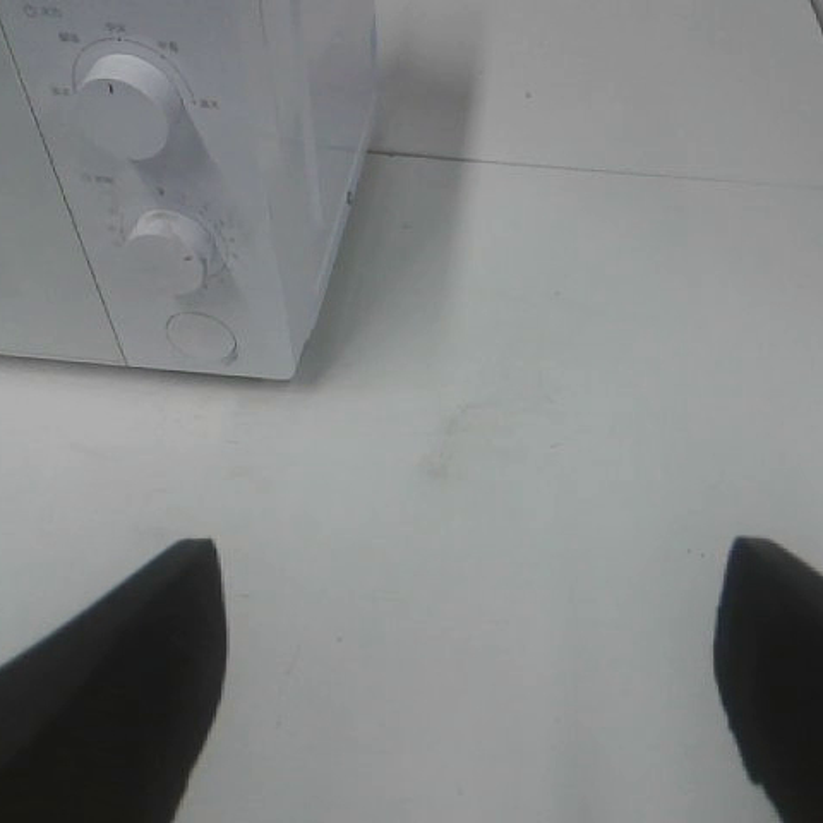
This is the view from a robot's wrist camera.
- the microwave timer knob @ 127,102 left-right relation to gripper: left
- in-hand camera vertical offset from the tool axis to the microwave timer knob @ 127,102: up 5 cm
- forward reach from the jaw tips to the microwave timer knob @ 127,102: 24 cm
